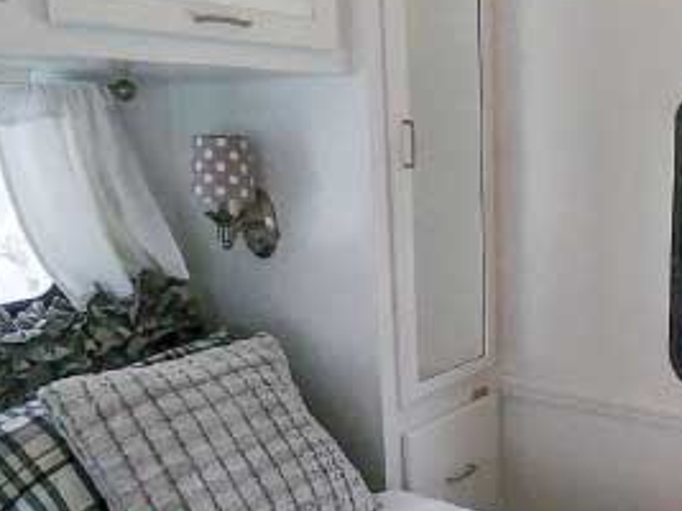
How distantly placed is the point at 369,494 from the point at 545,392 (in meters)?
0.77

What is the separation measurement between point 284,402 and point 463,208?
0.83m

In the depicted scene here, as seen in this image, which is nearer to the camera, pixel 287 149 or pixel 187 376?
pixel 187 376

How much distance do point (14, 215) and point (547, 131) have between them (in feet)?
4.82

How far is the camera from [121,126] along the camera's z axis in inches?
98.5

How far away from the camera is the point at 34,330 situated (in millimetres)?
2155

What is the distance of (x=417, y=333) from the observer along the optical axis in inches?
92.2

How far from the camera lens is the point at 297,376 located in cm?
240

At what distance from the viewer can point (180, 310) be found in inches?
94.1

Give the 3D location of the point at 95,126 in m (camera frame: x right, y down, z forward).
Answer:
(-0.62, -0.34, 2.41)

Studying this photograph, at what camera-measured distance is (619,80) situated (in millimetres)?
2264

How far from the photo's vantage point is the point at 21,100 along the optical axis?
7.59 ft

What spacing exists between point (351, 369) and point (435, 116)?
2.47 feet

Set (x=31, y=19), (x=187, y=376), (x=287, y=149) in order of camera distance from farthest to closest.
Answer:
(x=287, y=149) > (x=187, y=376) > (x=31, y=19)

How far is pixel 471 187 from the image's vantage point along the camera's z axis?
2482mm

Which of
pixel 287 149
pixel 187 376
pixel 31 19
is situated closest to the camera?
pixel 31 19

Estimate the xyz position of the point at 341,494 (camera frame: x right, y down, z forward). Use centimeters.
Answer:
(2, 55, 191)

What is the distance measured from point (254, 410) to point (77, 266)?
73cm

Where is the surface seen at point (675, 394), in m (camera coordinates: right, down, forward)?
(0.98, 0.40, 2.25)

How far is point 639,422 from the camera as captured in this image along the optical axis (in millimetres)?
2325

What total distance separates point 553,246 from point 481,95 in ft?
1.64

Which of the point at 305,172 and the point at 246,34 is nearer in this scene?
the point at 246,34
